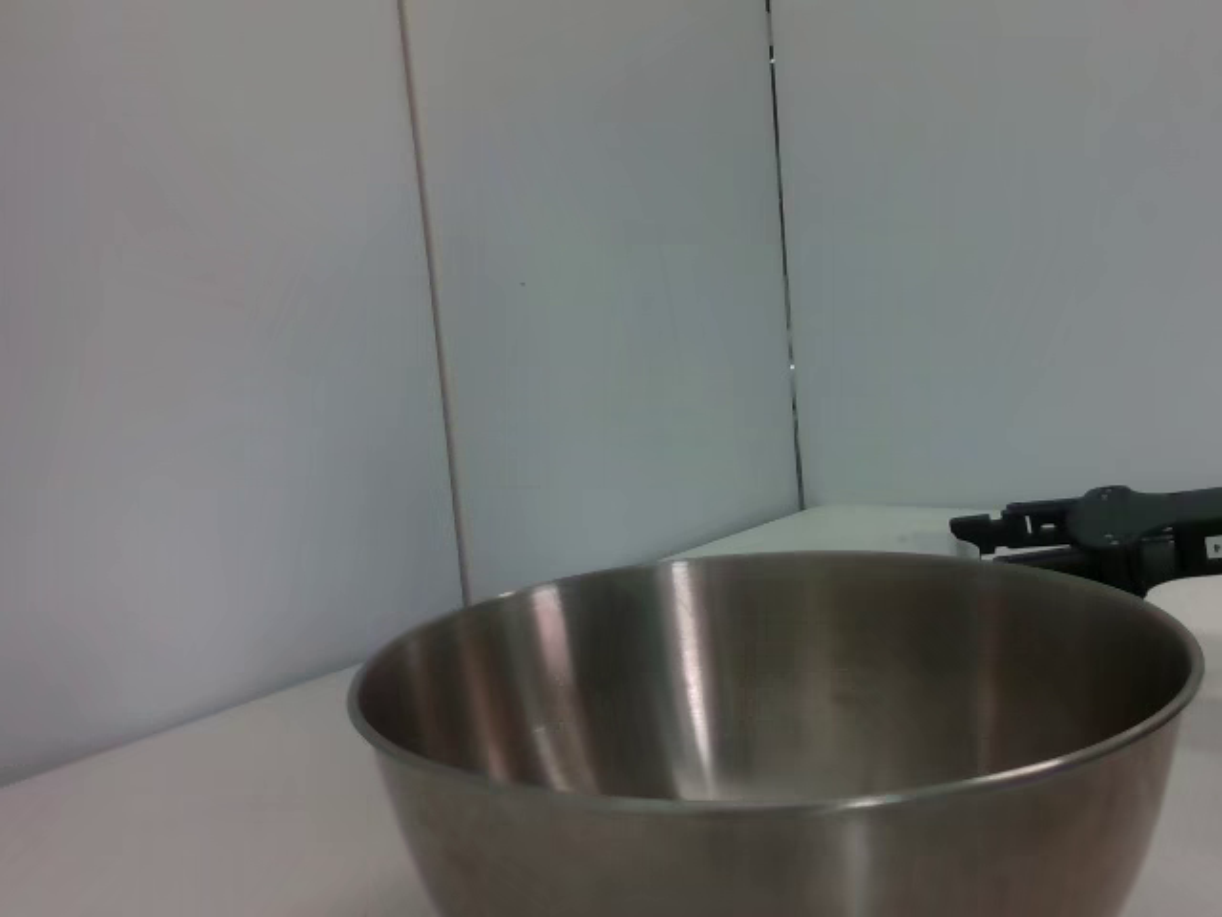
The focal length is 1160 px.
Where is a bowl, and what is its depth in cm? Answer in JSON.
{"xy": [781, 747], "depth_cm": 41.0}
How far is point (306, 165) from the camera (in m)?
0.619
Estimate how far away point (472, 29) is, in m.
0.699
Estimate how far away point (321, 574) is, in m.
0.638
